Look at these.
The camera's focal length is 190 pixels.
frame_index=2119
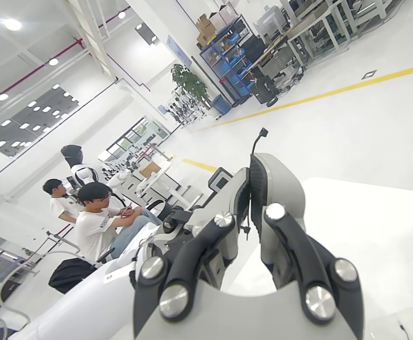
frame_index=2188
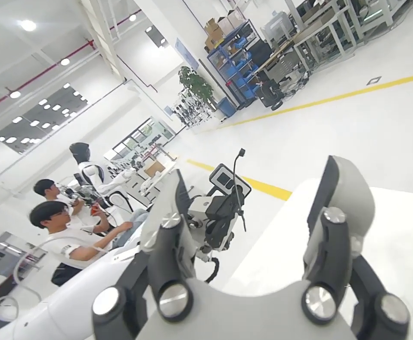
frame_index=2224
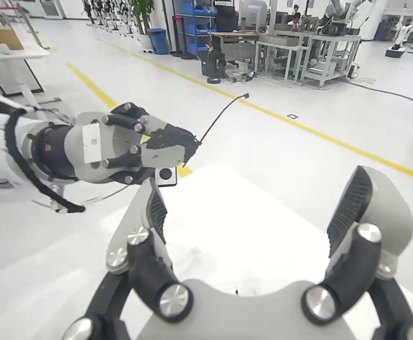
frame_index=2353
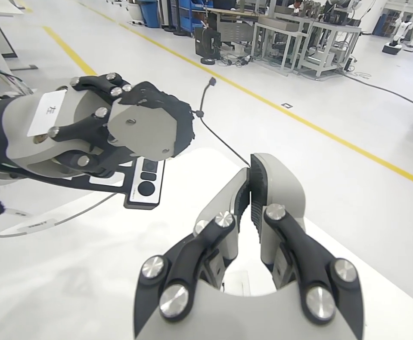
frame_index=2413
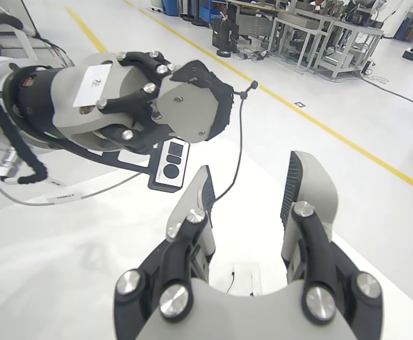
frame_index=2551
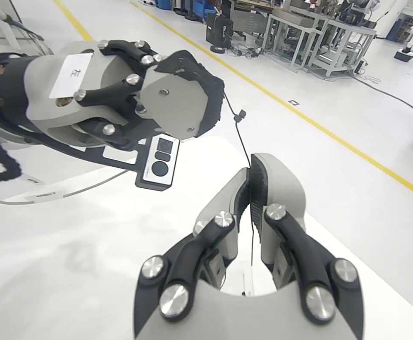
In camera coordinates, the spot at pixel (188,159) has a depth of 0.51 meters.
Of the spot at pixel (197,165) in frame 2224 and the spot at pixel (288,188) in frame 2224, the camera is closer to the spot at pixel (288,188) in frame 2224.
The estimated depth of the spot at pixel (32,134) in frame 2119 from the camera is 6.23 meters.
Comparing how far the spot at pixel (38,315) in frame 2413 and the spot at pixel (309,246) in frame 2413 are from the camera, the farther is the spot at pixel (38,315) in frame 2413.
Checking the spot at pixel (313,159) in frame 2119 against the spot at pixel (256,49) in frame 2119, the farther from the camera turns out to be the spot at pixel (256,49) in frame 2119.
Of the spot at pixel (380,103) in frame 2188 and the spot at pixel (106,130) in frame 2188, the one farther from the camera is the spot at pixel (106,130) in frame 2188.
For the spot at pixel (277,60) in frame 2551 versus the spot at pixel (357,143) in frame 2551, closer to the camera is the spot at pixel (357,143) in frame 2551.
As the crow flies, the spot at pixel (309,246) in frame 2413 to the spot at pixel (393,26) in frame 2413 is 7.85 meters.
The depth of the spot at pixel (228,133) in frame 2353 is 1.89 meters.
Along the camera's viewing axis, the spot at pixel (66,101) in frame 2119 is 6.43 meters out.
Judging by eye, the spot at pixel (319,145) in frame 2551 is 1.72 meters from the camera.
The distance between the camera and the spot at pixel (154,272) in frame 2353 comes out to 0.07 meters.
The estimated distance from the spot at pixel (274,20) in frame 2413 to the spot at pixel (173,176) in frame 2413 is 4.21 meters.
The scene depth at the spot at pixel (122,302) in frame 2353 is 0.32 meters.
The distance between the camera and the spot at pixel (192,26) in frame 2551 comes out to 4.08 meters.
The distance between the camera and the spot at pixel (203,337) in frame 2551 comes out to 0.05 meters.
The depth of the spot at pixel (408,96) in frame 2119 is 1.18 meters.
